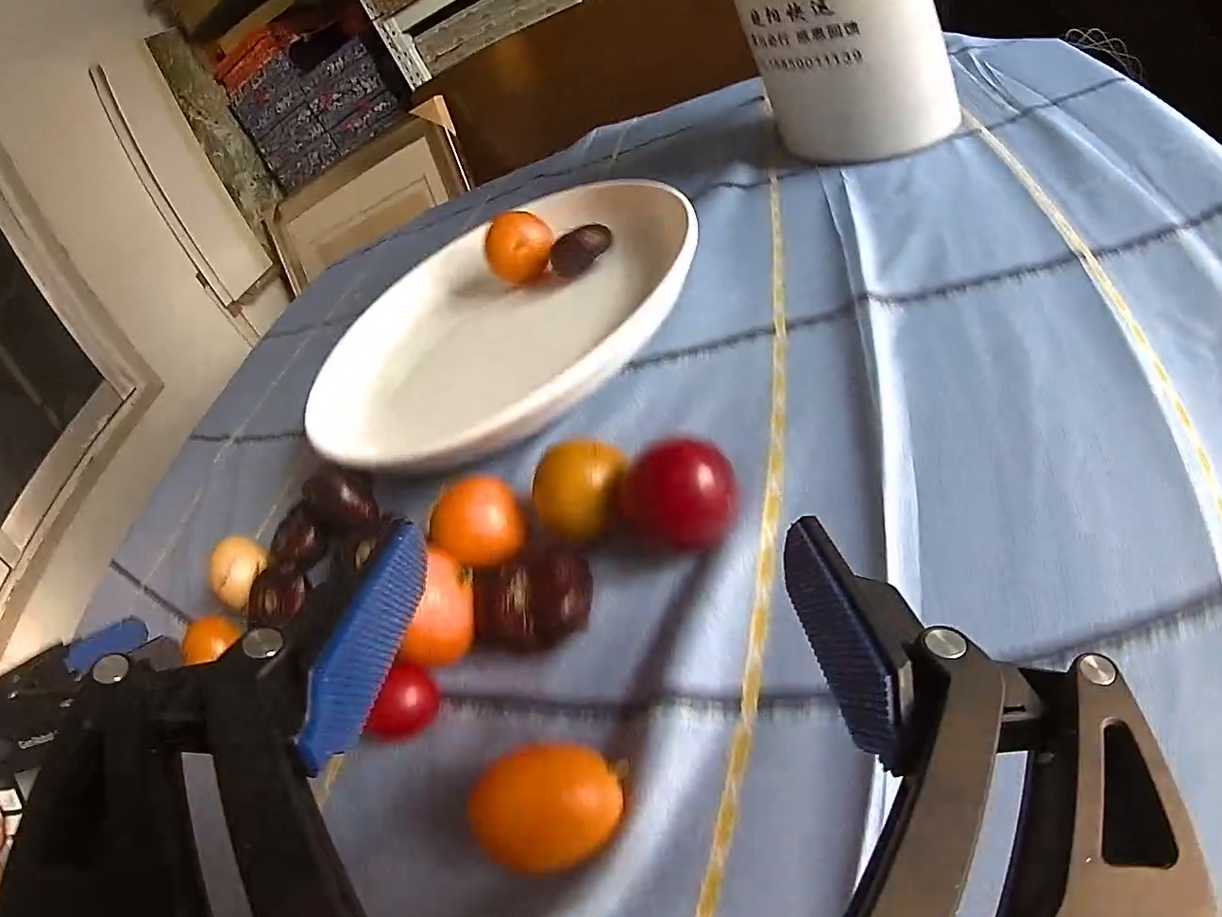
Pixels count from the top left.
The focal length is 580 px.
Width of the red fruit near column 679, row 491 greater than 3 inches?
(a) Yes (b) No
(b) No
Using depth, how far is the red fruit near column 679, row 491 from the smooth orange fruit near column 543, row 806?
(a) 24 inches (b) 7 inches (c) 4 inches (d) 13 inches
(c) 4 inches
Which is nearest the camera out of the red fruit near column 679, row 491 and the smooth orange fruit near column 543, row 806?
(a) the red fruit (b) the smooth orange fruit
(b) the smooth orange fruit
